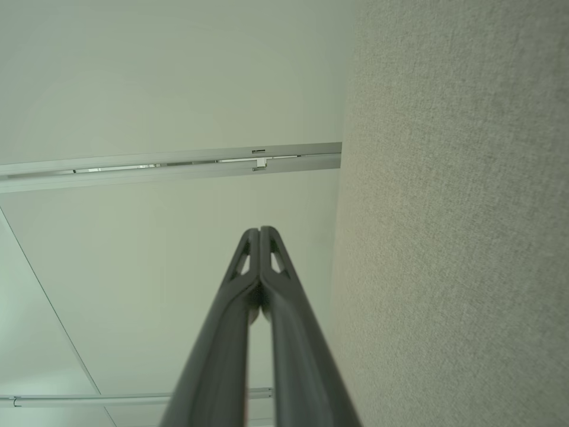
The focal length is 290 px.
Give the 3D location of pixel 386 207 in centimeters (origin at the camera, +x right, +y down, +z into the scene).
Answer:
(9.1, -0.5, 27.2)

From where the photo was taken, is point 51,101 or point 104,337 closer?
point 51,101

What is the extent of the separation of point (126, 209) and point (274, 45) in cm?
52.8

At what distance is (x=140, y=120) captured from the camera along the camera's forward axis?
2.058 ft

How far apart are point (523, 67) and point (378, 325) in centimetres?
24.5

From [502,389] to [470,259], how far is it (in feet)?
0.236

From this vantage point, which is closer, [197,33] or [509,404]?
[509,404]

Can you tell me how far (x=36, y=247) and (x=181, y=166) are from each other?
0.476 metres

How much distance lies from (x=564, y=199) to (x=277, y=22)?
0.608 m

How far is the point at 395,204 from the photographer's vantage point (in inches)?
10.11

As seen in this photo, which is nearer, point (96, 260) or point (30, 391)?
point (96, 260)

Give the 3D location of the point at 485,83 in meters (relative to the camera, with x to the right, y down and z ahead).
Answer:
(0.104, -0.068, 0.160)

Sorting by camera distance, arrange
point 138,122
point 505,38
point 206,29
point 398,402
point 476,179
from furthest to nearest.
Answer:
point 138,122 > point 206,29 > point 398,402 > point 476,179 > point 505,38

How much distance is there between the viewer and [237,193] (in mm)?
738

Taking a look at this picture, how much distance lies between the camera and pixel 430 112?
205 mm

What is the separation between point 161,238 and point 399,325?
2.188 ft

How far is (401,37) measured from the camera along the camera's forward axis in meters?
0.231

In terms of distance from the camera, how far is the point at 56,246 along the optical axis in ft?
2.393

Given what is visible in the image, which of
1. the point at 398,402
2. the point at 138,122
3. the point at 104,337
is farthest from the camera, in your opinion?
the point at 104,337

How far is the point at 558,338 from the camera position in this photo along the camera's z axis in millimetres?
139

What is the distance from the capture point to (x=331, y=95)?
66.7 centimetres

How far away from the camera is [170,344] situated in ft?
3.132

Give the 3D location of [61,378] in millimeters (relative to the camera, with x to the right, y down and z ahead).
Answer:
(-789, 588, 937)
